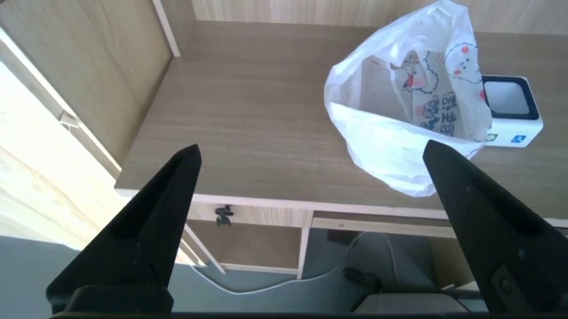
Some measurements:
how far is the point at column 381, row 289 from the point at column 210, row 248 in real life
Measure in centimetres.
62.2 cm
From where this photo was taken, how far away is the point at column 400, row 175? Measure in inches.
16.5 in
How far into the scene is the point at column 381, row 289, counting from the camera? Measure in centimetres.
104.7 cm
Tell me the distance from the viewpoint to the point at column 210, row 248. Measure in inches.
33.9 in
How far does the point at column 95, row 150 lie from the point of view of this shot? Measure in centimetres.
46.6 cm
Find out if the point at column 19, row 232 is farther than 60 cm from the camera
yes
